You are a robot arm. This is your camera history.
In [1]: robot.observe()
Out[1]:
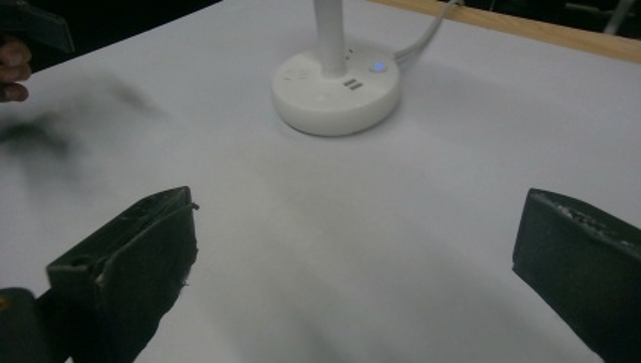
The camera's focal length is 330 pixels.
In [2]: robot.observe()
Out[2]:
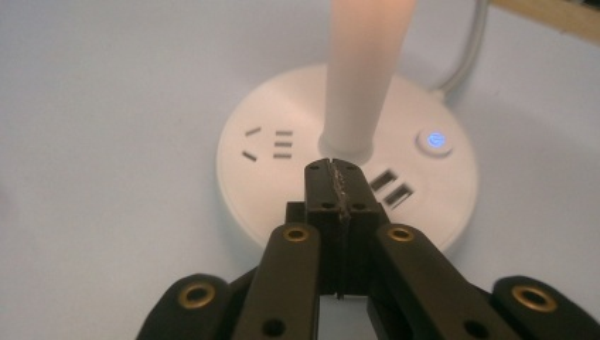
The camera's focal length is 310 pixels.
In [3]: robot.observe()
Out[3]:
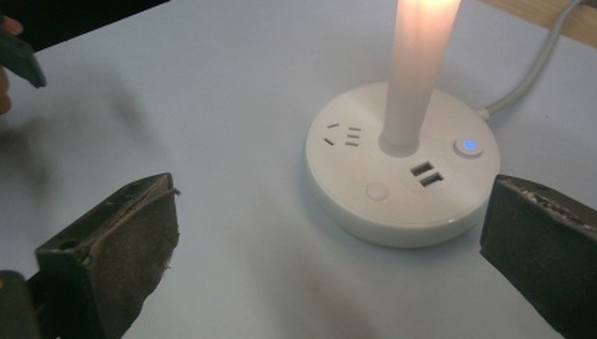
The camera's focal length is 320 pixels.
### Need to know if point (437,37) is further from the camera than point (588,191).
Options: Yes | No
No

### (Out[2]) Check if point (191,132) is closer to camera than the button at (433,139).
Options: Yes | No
No

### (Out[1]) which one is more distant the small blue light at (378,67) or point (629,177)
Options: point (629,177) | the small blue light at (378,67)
the small blue light at (378,67)

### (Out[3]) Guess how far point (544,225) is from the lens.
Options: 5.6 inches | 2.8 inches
2.8 inches

